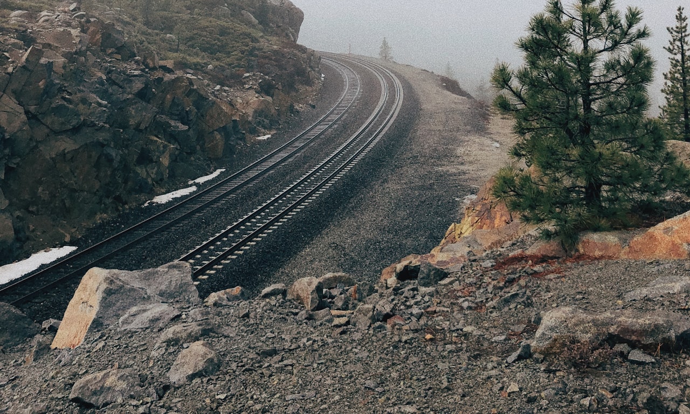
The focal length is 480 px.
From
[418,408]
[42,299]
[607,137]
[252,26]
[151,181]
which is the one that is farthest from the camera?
[252,26]

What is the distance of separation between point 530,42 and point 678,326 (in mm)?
6377

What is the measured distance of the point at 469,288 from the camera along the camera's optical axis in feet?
32.4

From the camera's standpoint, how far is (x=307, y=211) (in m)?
18.9

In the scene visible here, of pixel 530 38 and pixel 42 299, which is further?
pixel 42 299

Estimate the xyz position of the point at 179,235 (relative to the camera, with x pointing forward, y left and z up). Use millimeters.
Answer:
(16797, 5771, -985)

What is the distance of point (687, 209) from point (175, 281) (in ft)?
37.1

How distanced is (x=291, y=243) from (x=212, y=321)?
24.7 ft

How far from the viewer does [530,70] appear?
1002cm

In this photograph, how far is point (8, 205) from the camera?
15945 millimetres

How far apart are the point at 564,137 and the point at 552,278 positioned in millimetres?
3067

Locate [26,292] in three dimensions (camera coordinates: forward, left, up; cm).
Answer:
(1313, 868, -233)

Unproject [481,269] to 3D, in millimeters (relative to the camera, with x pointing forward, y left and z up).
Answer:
(10648, -3004, -1374)

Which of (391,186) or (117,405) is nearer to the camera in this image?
(117,405)

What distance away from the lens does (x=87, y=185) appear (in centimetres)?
1836

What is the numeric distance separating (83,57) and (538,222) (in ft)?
67.2

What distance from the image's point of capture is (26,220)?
53.4ft

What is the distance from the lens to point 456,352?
745 centimetres

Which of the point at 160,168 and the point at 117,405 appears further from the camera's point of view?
the point at 160,168

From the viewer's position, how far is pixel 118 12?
119 ft

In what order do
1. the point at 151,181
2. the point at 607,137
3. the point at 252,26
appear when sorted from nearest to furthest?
the point at 607,137 < the point at 151,181 < the point at 252,26

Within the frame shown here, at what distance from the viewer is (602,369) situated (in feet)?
20.2

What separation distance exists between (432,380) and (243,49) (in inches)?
1465
